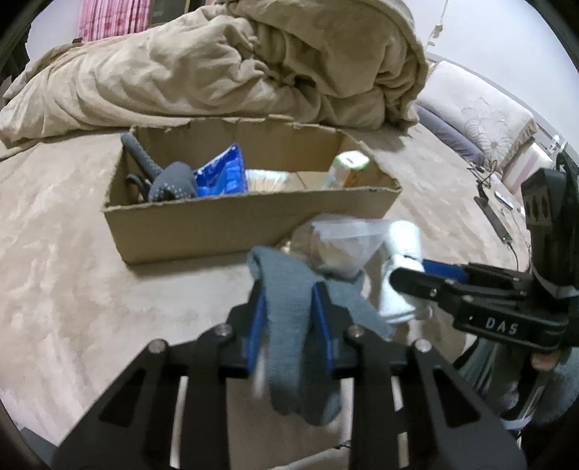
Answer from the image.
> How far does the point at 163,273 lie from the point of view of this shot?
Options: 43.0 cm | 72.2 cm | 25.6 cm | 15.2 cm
15.2 cm
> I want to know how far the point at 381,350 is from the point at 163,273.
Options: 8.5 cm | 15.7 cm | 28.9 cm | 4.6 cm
15.7 cm
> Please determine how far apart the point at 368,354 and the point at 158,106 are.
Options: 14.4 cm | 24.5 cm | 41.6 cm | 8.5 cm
41.6 cm
